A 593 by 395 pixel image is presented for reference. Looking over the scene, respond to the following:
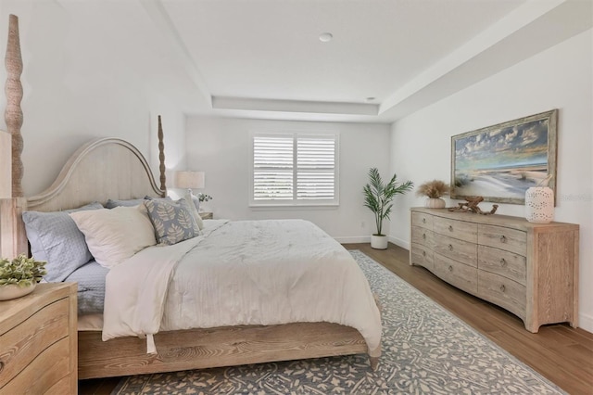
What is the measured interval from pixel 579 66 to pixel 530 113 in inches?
19.3

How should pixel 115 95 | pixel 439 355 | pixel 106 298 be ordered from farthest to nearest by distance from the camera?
pixel 115 95, pixel 439 355, pixel 106 298

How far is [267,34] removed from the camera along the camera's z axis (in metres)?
2.59

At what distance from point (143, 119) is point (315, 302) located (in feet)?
9.63

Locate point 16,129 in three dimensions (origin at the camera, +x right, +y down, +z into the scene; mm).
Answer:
(-1543, -375, 1465)

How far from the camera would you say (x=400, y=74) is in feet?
11.5

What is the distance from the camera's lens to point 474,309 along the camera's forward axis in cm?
257

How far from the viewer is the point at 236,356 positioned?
5.38 feet

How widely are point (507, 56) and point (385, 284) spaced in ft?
8.74

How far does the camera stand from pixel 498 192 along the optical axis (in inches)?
118

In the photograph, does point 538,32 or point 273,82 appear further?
point 273,82

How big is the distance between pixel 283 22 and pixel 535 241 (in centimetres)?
282

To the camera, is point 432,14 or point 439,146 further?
point 439,146

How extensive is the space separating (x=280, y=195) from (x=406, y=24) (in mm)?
3442

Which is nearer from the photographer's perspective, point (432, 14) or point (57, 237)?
point (57, 237)

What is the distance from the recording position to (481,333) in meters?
2.14

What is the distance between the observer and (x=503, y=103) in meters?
2.94

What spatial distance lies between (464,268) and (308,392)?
2.23m

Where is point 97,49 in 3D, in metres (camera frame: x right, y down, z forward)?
(-1.74, -1.29, 2.32)

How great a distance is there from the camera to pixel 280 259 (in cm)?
171

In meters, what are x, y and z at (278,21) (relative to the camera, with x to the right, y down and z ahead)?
(-0.16, -1.58, 2.39)

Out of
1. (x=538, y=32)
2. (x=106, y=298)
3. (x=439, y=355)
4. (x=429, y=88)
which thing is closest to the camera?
(x=106, y=298)

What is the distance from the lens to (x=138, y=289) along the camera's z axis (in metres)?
1.49
